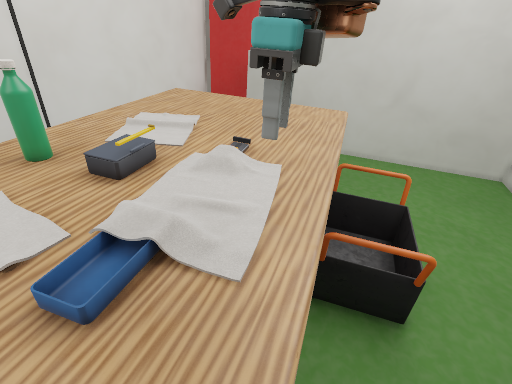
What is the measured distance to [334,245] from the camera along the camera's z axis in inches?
62.94

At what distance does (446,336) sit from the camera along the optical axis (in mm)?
1171

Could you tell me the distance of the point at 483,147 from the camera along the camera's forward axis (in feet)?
7.81

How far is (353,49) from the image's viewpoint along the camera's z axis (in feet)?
7.69

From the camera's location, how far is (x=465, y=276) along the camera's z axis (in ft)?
4.82

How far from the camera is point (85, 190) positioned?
58.9 centimetres

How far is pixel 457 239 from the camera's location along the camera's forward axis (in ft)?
5.68

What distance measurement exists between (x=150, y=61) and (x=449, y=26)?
2.18 metres

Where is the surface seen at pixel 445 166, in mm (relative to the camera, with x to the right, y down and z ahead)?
(1684, -227, 2542)

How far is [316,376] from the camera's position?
1.01 meters

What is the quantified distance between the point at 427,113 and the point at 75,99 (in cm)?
255.6

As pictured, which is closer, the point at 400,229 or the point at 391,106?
the point at 400,229

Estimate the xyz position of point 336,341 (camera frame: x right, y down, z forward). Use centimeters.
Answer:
(31.6, 58.7, 112.4)

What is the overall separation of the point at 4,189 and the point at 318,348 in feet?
3.58

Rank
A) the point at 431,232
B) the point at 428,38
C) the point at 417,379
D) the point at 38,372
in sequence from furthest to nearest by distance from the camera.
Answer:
the point at 428,38, the point at 431,232, the point at 417,379, the point at 38,372

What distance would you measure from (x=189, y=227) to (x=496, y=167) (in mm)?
2913

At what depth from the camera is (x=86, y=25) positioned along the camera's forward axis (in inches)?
59.20

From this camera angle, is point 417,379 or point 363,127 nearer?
point 417,379

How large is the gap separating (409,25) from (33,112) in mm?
2490

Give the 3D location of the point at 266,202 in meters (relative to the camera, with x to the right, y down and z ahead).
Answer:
(0.021, 0.021, 0.582)

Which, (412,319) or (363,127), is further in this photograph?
(363,127)

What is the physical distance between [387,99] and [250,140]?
6.812 ft

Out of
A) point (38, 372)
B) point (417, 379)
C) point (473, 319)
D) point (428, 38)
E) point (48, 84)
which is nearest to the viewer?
point (38, 372)
